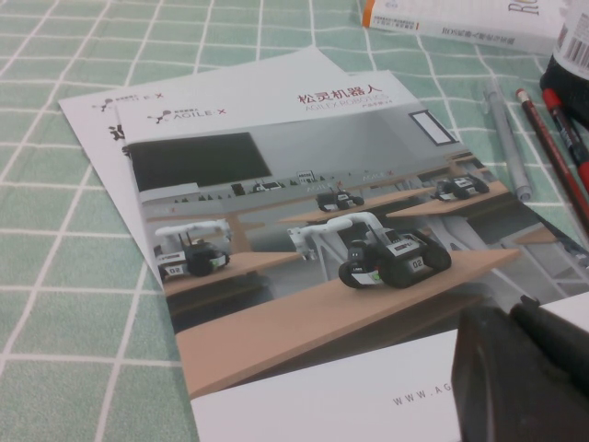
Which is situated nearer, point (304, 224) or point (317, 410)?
point (317, 410)

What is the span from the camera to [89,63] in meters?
0.440

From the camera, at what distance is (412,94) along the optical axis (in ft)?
1.373

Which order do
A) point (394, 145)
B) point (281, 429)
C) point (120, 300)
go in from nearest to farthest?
point (281, 429) → point (120, 300) → point (394, 145)

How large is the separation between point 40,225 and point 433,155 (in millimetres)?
236

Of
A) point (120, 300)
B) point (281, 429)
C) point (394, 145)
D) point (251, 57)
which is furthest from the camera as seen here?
point (251, 57)

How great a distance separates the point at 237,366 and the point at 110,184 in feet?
0.511

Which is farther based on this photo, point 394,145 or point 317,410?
point 394,145

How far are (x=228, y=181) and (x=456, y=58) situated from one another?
9.59 inches

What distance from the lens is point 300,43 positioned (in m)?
0.477

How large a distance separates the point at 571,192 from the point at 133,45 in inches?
13.69

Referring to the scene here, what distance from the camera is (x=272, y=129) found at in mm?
376

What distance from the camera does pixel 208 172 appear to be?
0.337 m

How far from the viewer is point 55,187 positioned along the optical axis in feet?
1.097

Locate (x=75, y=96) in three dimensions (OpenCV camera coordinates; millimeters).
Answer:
(-158, -93, 405)

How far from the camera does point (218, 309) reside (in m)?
0.261

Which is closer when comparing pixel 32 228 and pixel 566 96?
pixel 32 228

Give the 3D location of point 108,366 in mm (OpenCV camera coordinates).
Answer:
(-82, 61, 247)

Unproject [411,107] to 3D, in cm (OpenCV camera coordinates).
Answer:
(8.2, -8.5, 40.0)

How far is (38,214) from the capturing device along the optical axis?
12.49 inches

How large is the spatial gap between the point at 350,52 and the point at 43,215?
0.279 metres

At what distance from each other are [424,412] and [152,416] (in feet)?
0.358

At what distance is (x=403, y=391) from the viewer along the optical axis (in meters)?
0.230
